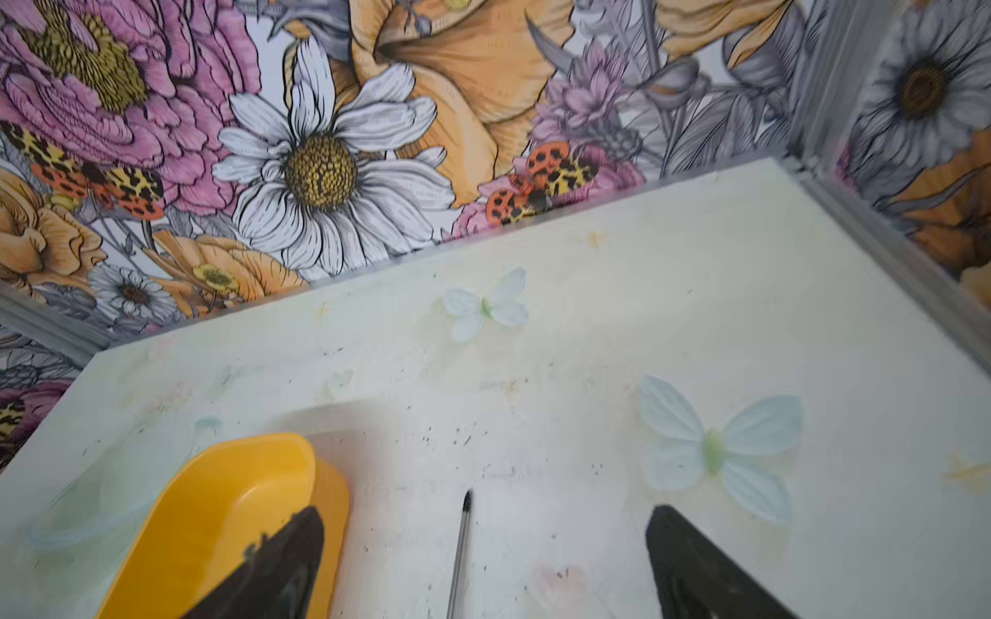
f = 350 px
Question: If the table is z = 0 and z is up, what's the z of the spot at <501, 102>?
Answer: around 12.9 cm

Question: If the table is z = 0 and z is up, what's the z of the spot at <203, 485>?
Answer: around 4.8 cm

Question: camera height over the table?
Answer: around 28.3 cm

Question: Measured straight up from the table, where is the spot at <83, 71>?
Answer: around 29.1 cm

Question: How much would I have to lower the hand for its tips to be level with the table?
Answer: around 18.4 cm

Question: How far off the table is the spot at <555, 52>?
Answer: around 15.4 cm

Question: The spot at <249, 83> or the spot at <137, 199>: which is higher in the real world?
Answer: the spot at <249, 83>

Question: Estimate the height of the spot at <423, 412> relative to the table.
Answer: around 0.0 cm

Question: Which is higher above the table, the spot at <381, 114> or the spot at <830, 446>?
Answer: the spot at <381, 114>

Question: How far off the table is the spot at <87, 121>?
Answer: around 25.9 cm

